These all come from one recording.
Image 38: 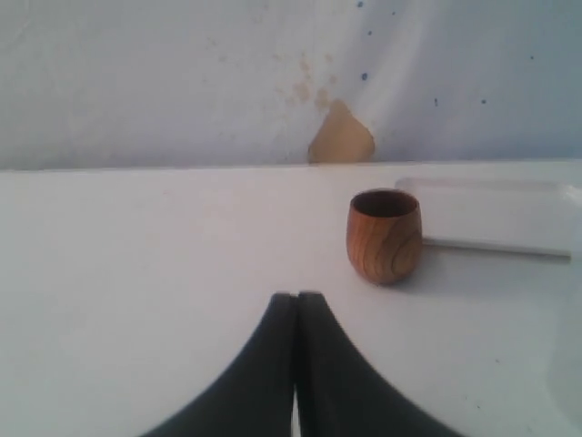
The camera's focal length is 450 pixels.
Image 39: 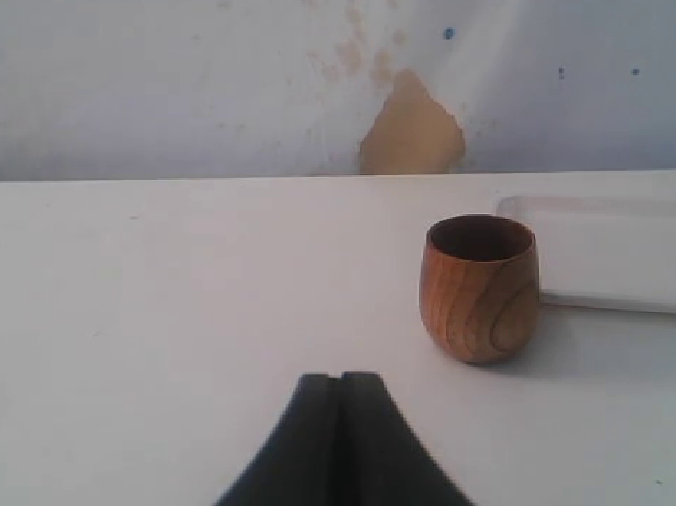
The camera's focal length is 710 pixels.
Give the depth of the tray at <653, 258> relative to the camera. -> About 53.7 centimetres.
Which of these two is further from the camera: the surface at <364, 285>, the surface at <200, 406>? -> The surface at <364, 285>.
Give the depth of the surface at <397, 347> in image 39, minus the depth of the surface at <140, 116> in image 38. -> -24.0 centimetres.
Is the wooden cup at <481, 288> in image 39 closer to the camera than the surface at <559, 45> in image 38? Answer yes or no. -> Yes.
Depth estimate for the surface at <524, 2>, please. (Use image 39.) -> About 61.2 centimetres.
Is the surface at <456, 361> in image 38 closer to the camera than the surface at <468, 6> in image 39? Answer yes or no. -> Yes.
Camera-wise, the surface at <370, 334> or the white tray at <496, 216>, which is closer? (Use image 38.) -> The surface at <370, 334>.
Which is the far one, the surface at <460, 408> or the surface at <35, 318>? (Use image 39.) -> The surface at <35, 318>.
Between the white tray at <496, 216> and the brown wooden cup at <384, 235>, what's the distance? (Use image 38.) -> About 21.3 centimetres.
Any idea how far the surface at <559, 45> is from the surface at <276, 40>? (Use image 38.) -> About 38.4 centimetres.
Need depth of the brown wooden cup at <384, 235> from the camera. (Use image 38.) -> About 39.9 centimetres.
